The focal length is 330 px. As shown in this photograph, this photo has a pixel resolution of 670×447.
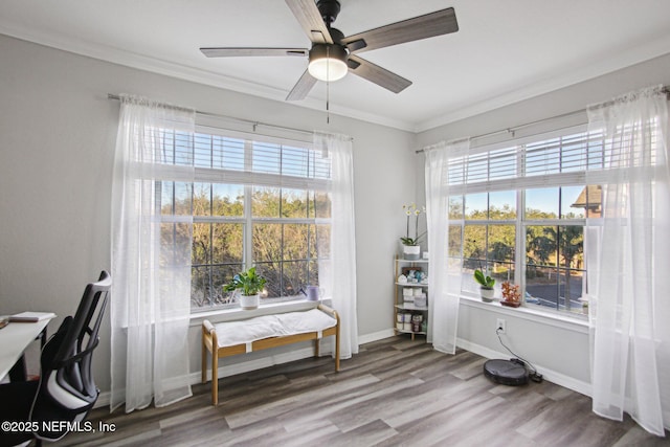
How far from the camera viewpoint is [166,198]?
2.63m

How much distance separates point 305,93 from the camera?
2387mm

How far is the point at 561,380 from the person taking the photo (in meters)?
2.87

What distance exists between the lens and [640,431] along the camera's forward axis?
223 cm

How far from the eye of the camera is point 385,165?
159 inches

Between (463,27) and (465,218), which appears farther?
(465,218)

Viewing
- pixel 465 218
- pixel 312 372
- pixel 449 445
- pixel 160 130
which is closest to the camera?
pixel 449 445

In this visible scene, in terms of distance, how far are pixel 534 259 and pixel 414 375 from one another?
1.62 meters

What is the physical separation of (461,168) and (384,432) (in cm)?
275

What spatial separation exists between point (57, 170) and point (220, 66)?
1453 millimetres

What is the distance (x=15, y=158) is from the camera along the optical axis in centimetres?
223

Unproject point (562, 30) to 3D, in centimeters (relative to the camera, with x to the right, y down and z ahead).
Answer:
(153, -129, 221)

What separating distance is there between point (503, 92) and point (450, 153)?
772mm

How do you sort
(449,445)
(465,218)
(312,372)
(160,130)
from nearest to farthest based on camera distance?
(449,445) < (160,130) < (312,372) < (465,218)

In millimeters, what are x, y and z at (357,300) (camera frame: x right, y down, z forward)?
(261, 898, 3807)

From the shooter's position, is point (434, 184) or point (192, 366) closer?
point (192, 366)

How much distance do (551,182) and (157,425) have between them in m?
3.73

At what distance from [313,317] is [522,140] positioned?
2.66m

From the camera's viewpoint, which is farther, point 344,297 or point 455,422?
point 344,297

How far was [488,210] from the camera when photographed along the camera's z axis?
358cm

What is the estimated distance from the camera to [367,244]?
3.89 meters

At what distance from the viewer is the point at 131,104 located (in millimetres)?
2516

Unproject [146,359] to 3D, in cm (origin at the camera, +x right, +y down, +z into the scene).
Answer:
(-145, 104, 251)
